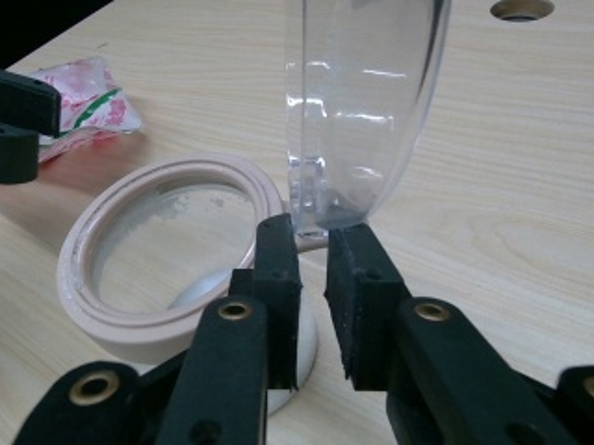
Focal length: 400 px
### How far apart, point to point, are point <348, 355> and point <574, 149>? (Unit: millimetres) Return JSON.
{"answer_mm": 243}

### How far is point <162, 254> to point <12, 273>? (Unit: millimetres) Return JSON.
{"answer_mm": 110}

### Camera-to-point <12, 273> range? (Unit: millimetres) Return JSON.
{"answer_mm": 261}

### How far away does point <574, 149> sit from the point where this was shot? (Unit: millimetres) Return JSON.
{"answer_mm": 252}

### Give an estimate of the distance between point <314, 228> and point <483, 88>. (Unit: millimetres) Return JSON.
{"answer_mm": 267}

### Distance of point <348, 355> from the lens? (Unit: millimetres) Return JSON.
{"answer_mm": 80}

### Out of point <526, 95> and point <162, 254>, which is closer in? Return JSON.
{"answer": "point <162, 254>"}

